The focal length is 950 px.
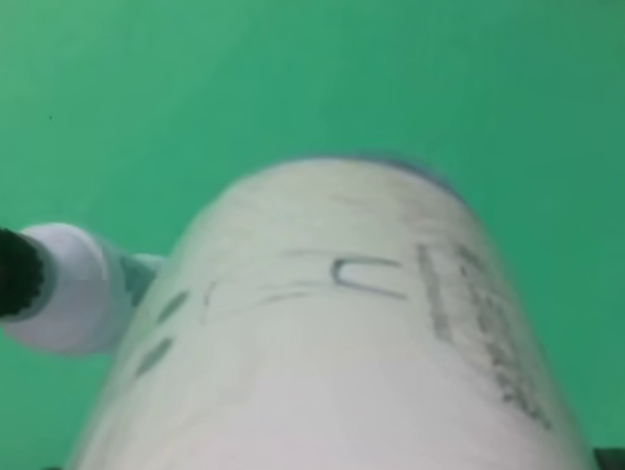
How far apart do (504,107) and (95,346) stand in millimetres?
197

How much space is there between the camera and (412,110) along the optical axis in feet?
1.313

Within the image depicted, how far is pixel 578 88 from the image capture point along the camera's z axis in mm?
394

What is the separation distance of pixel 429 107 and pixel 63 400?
7.84 inches

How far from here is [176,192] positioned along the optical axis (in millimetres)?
409

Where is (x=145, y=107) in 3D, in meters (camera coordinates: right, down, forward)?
(-0.072, -0.055, 0.416)

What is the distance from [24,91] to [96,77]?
0.033 meters

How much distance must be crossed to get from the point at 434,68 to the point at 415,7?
0.027 m

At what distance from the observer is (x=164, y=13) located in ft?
1.377

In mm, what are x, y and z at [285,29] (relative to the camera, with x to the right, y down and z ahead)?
(-12, -88, 411)

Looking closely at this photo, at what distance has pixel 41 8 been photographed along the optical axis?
0.428 m

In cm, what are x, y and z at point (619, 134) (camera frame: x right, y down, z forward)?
(12.4, -4.0, 38.9)

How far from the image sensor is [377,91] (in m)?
0.403

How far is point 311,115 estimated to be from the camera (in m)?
0.405

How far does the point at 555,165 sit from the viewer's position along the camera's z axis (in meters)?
0.390

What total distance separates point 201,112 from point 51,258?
0.153 m

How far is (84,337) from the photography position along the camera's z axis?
289 mm

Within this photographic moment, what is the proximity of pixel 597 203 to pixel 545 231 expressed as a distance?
0.023 m
